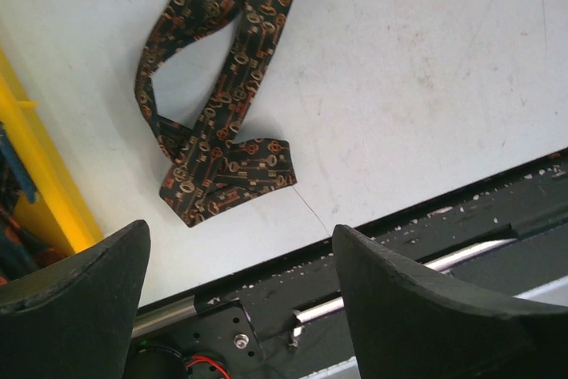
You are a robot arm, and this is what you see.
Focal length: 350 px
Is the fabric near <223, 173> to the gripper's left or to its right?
left
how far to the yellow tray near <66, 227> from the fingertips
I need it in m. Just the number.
0.151
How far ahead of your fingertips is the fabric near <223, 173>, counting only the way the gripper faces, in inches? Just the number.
4.0
